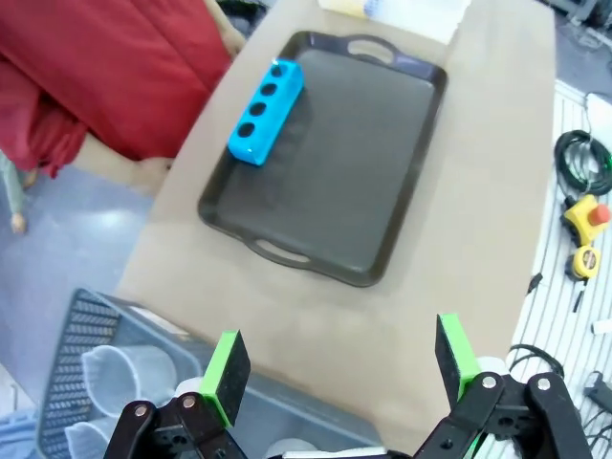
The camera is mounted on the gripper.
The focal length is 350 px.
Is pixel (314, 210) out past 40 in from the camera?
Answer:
No.
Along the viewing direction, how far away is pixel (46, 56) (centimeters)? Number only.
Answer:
33.2
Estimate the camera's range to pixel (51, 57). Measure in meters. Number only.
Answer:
0.339
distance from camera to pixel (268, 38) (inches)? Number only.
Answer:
23.5
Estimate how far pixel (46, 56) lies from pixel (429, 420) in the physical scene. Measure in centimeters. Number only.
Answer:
73.5
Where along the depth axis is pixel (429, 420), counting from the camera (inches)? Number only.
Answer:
16.4
